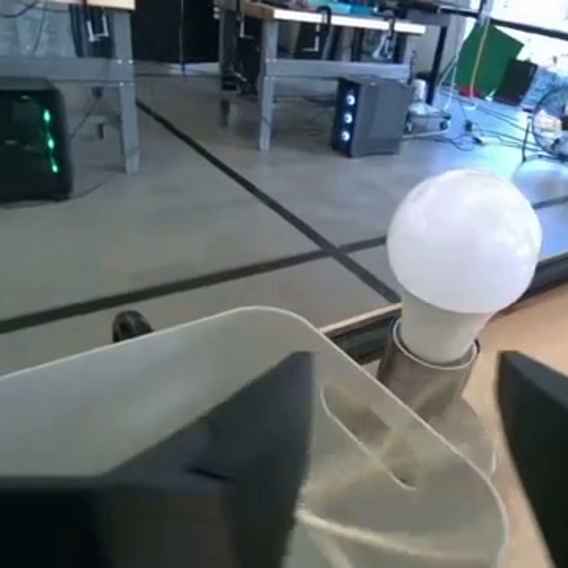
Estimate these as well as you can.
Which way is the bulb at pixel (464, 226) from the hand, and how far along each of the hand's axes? Right: 2.6 cm, up: 1.4 cm, forward: 8.2 cm.
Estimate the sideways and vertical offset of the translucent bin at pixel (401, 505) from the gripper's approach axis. Right: 0.5 cm, down: 8.6 cm.
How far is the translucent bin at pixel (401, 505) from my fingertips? 10.2 cm.
